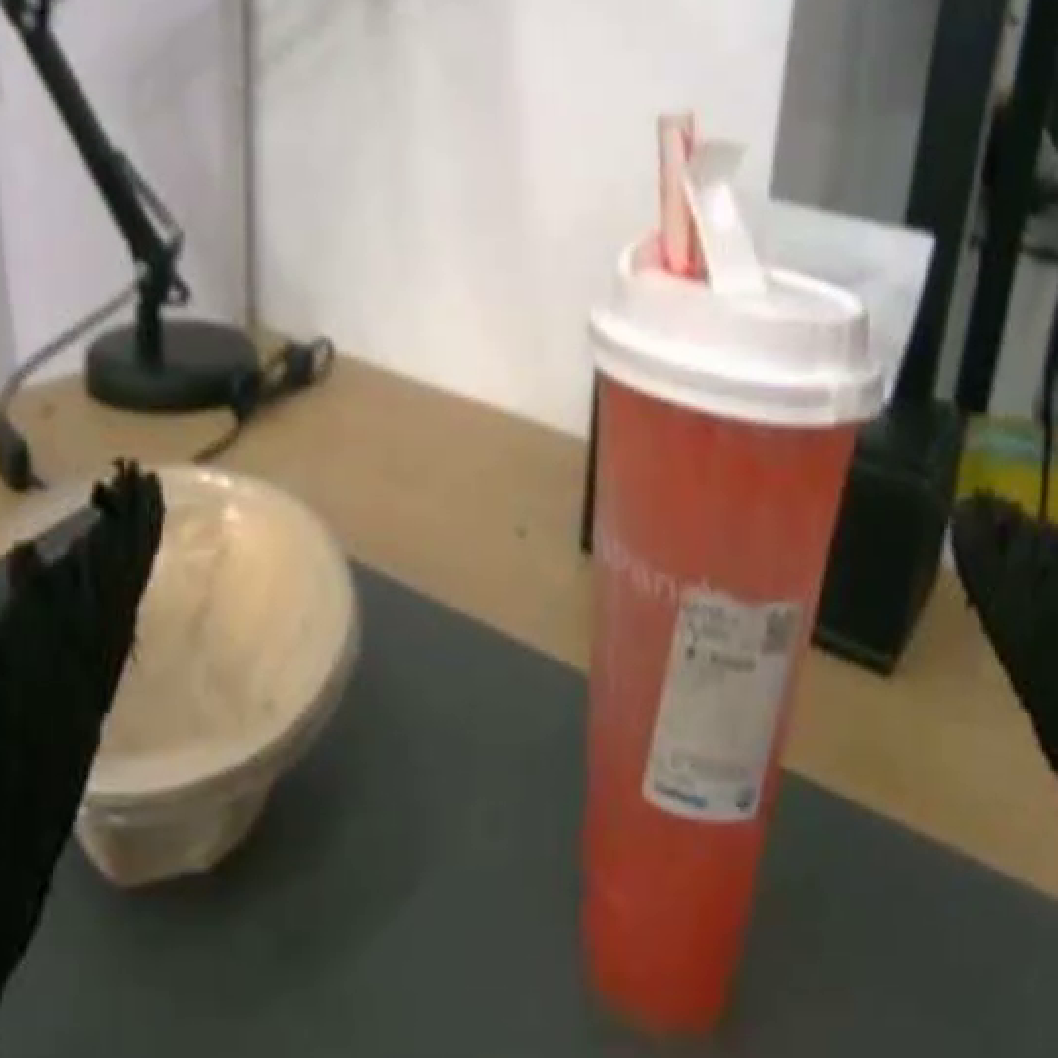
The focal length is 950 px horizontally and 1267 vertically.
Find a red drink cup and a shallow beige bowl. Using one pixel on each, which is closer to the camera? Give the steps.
Red drink cup: pixel (735, 397), depth ≈ 25.9 cm
Shallow beige bowl: pixel (244, 652), depth ≈ 44.6 cm
Comparison: 25.9 < 44.6
Closer to the camera: red drink cup
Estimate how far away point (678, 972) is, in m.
0.322
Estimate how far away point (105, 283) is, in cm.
112.4
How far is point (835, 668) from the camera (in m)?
0.533
